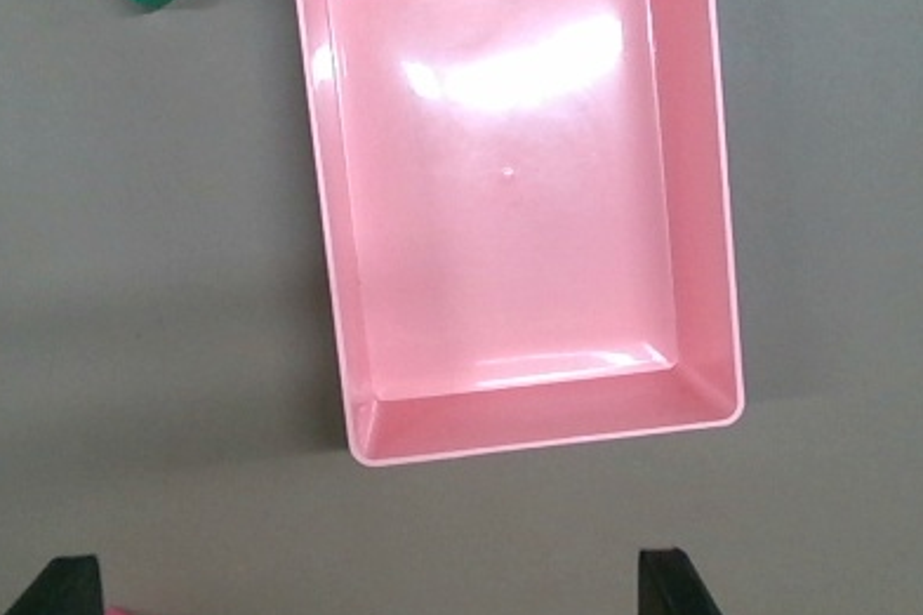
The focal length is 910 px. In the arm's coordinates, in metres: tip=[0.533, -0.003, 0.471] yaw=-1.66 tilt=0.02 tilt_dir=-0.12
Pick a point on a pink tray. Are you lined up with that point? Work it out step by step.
Pink tray: pixel (709, 161)
Spot straight below the gripper: (409, 258)
Error right in the picture ≈ 0.186 m
Error up in the picture ≈ 0.067 m
Picture right, in the arm's axes = (cos(yaw), sin(yaw)) = (cos(-1.66), sin(-1.66)) = (-0.089, -0.996)
Picture up, in the arm's axes = (-sin(yaw), cos(yaw)) = (0.996, -0.089)
Move = error right × picture right + error up × picture up = 0.186 × (-0.089, -0.996) + 0.067 × (0.996, -0.089) = (0.050, -0.191) m
New position = tip + move = (0.533, -0.003) + (0.050, -0.191) = (0.583, -0.194) m
Length of the move = √(0.050² + (-0.191)²) = 0.197 m
Lined up (within 0.02 m)? 0.197 ≥ 0.02, so no
